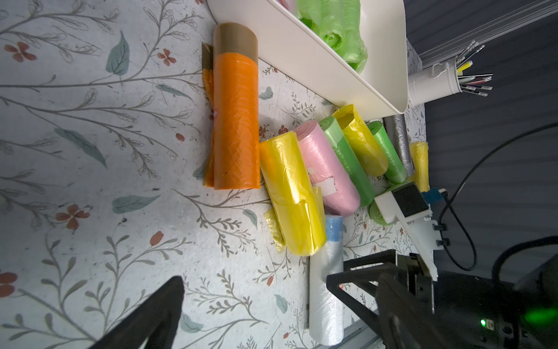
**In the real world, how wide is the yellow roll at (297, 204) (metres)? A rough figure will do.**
0.05 m.

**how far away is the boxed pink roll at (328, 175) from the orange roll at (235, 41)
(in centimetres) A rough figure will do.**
17 cm.

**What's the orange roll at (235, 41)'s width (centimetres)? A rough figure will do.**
4 cm.

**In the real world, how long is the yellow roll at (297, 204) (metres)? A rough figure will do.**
0.12 m.

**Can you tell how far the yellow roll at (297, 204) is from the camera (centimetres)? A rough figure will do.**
21 cm.

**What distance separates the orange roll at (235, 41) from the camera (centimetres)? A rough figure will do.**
18 cm.

